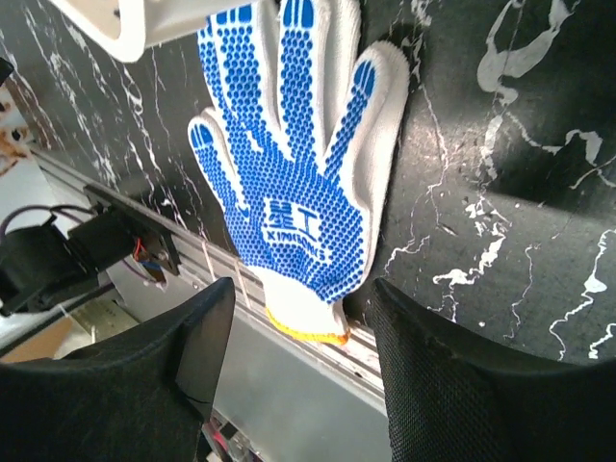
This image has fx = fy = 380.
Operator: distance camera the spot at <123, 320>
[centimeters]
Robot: 80.2 centimeters.
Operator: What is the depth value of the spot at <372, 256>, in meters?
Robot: 0.213 meters.
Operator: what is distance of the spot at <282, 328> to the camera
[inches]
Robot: 11.1 inches.
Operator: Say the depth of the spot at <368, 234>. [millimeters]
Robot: 200 millimeters.
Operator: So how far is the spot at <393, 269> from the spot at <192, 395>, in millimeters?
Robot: 148 millimeters.
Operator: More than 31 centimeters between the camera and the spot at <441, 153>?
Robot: No.
